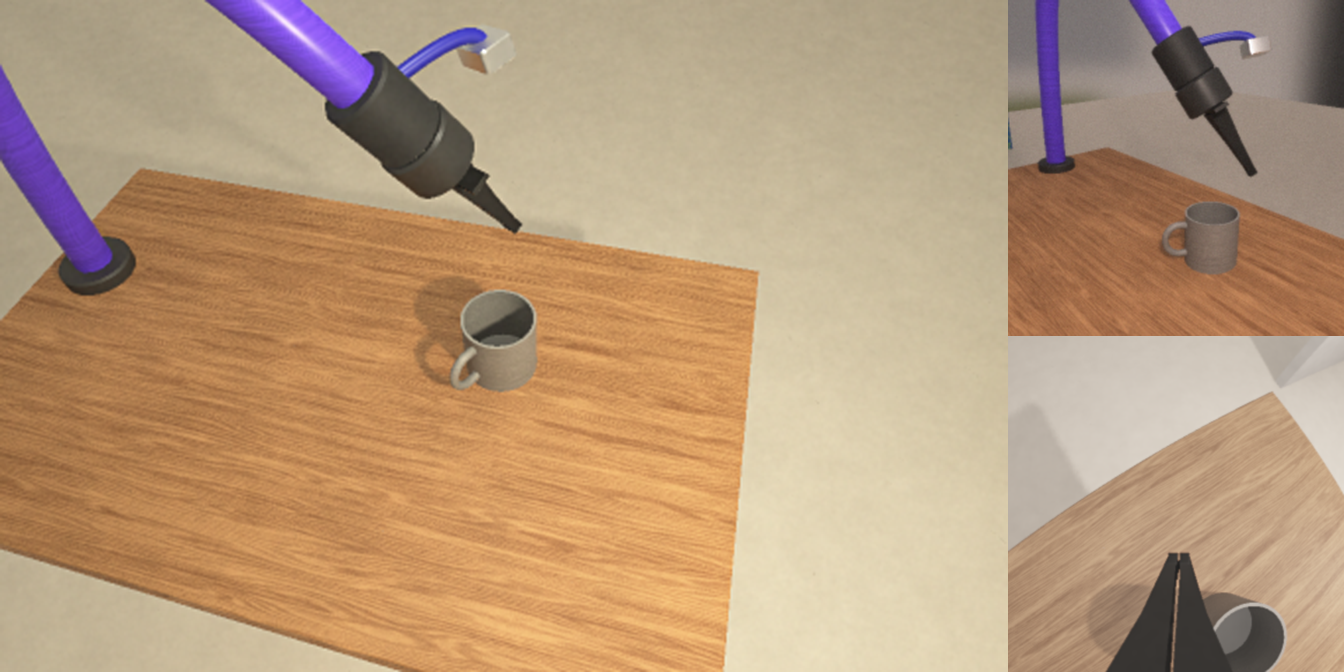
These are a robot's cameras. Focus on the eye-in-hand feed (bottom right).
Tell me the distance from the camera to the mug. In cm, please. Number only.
28.9

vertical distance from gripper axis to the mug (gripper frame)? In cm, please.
down: 15.0

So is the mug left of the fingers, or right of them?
right

